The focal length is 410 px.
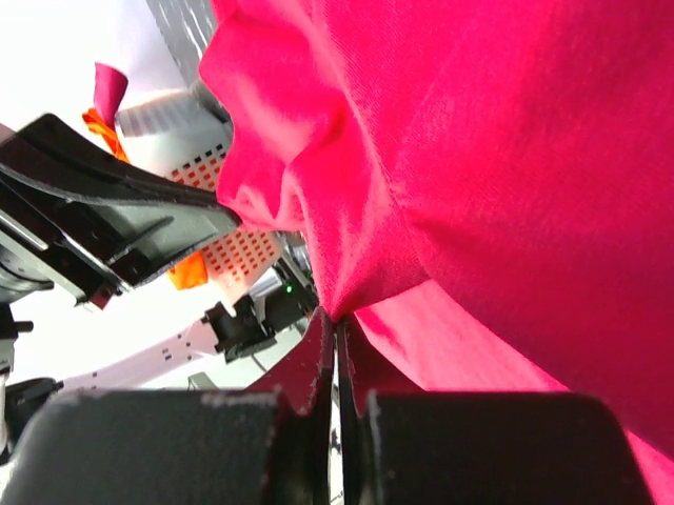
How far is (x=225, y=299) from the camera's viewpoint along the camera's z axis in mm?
513

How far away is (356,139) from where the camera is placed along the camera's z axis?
0.400 ft

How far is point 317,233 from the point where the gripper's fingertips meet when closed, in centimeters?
3.4

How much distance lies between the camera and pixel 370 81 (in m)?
0.105

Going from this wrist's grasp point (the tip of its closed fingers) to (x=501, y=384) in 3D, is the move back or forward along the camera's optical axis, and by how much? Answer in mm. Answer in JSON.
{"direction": "forward", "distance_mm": 20}

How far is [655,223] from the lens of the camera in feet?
0.233

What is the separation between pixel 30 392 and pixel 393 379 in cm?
56.3

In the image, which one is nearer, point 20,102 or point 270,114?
point 270,114

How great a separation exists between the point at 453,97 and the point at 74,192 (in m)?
0.203

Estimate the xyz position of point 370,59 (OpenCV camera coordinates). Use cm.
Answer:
(0.7, -5.0, 10.3)

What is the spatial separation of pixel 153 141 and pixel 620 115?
0.445 metres

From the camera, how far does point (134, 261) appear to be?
24.7 cm

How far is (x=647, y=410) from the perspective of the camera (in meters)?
0.087

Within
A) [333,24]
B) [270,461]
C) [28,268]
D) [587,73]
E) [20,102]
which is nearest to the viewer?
[270,461]

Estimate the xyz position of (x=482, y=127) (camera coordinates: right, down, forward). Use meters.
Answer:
(0.029, -0.027, 0.084)

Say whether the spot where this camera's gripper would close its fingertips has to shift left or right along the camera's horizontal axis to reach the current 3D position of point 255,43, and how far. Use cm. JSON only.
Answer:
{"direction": "left", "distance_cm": 3.4}

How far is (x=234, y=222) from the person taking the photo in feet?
0.750

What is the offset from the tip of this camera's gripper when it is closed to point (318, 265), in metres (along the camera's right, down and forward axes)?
(-0.005, -0.017, -0.021)

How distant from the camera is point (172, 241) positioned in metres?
0.242

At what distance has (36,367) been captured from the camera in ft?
2.379

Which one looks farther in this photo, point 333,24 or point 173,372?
point 173,372

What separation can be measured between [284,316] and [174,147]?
0.290 metres

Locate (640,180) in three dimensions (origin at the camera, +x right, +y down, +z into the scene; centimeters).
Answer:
(5.0, -1.3, 6.8)

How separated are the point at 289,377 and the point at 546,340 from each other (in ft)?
0.195

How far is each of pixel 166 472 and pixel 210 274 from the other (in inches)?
18.89

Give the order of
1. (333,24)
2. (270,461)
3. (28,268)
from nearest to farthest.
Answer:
(270,461), (333,24), (28,268)

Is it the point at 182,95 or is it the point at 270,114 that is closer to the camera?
the point at 270,114
